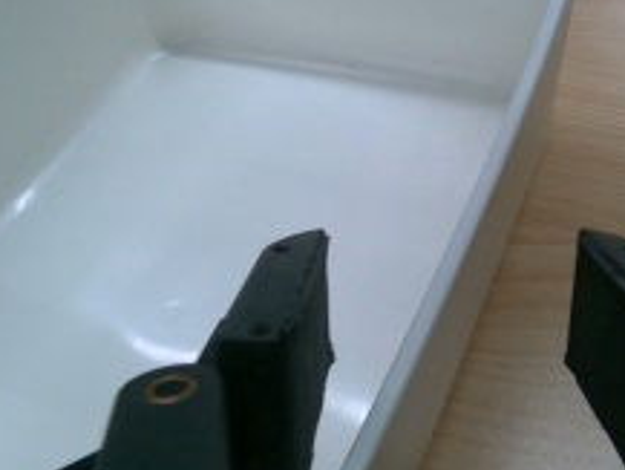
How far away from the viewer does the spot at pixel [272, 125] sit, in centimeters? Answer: That's 25.1 centimeters.
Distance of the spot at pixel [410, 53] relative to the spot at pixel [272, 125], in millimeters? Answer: 61 millimeters
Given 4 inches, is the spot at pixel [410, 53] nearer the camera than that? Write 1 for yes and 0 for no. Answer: 0
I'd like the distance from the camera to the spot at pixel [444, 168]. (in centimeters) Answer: Roughly 21.9 centimeters from the viewpoint.
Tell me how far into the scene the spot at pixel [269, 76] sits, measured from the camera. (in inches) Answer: The camera is 10.6 inches from the spot at pixel [269, 76].
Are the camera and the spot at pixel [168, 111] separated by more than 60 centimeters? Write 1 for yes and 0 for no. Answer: 0
